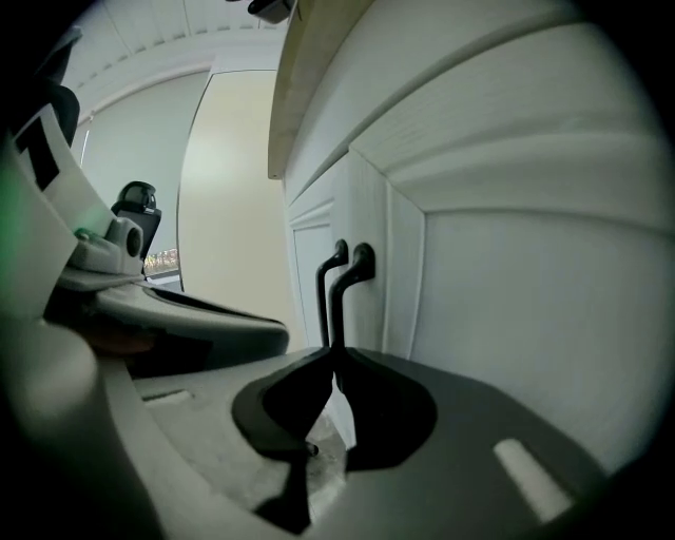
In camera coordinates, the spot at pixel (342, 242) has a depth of 117 mm.
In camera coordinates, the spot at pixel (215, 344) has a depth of 66 mm.
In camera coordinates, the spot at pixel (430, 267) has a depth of 65 mm.
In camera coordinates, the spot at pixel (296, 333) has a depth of 657 mm.
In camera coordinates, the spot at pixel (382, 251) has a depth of 92 mm.
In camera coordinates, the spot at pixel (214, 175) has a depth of 518 mm.
